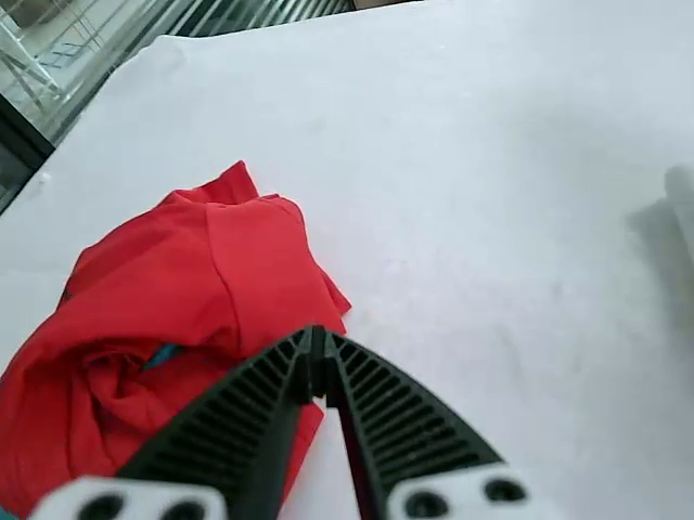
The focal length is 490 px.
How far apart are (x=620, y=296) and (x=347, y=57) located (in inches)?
12.01

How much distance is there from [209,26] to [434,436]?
0.805 m

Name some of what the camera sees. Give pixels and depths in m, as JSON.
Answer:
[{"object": "red shirt", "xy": [185, 314], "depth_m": 0.218}, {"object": "bare table", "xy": [488, 163], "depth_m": 0.307}]

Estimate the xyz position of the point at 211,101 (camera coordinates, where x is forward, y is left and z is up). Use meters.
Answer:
(0.455, 0.124, 0.146)

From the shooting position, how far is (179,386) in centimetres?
22.8

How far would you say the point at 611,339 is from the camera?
0.223m

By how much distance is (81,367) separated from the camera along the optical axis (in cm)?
21.6

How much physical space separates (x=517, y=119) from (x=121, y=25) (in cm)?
54.9

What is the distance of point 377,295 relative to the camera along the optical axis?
0.273 meters

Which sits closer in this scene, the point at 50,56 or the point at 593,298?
the point at 593,298

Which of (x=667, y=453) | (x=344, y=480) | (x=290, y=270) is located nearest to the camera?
(x=667, y=453)

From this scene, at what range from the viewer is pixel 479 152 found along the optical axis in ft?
1.034

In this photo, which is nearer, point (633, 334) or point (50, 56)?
point (633, 334)

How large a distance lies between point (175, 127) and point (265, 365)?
38.7 centimetres

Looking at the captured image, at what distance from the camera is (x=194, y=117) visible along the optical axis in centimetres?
44.7

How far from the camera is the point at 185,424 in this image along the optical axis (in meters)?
0.090

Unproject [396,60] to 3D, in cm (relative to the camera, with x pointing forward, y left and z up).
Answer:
(40.5, -4.1, 16.4)

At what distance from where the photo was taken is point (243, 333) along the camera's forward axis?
226 millimetres
